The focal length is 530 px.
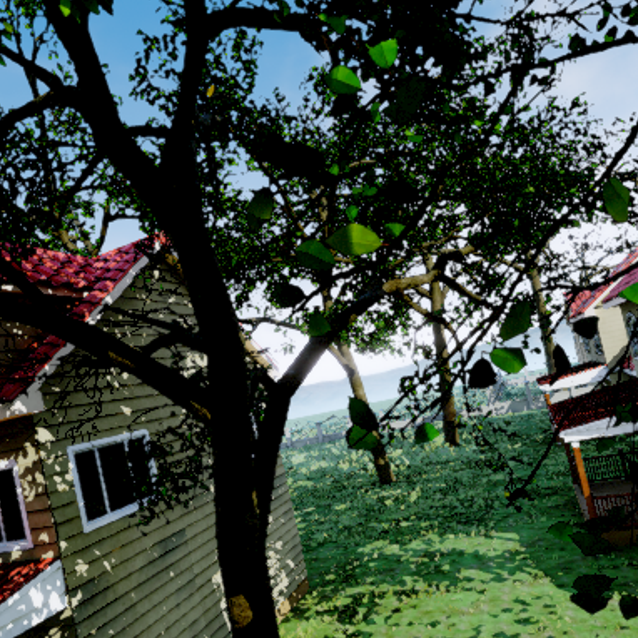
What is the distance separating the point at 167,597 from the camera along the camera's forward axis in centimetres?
932

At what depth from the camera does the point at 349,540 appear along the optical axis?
1818cm

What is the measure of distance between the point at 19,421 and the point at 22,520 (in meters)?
1.56

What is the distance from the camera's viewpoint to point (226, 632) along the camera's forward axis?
34.7ft

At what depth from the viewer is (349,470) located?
106ft

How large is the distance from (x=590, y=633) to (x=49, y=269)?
11999 millimetres

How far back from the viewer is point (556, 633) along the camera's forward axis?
975cm

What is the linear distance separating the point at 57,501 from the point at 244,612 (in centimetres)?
508

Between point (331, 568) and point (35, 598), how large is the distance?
34.7 feet

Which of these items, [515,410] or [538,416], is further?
[515,410]

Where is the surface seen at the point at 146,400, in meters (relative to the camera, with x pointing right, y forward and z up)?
(-3.43, 10.32, -1.65)

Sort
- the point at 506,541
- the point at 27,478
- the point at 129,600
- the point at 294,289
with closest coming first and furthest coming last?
the point at 294,289 → the point at 27,478 → the point at 129,600 → the point at 506,541

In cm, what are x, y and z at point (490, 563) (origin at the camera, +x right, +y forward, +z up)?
(453, 1376, -657)

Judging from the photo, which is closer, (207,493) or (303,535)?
(207,493)

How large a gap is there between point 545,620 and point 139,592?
7.88 metres

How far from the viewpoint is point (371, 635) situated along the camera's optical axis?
11.1 metres

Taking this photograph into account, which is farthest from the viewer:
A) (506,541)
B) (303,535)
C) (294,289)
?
(303,535)

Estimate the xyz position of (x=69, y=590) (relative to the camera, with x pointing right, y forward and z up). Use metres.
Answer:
(-3.76, 7.51, -4.10)

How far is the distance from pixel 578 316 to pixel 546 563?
18973mm

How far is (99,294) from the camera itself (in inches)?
381

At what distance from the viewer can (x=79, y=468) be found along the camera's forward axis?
27.6ft

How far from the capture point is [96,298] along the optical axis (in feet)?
31.4
